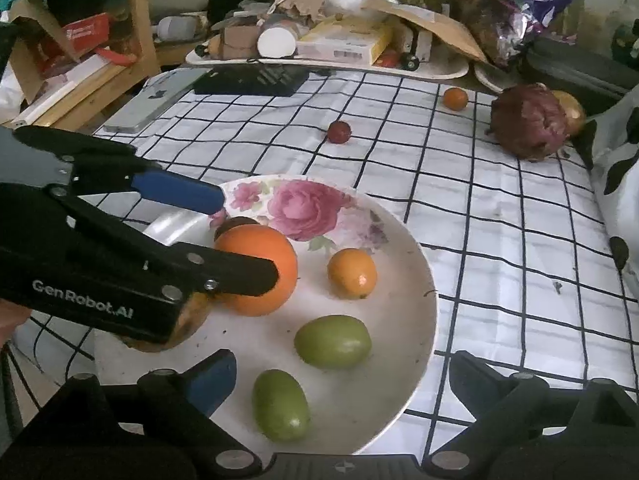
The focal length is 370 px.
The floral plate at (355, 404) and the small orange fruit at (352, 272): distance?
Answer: approx 73mm
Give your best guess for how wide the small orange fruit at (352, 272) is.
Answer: That'd be about 28mm.
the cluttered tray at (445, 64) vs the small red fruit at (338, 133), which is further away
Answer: I'd go with the cluttered tray.
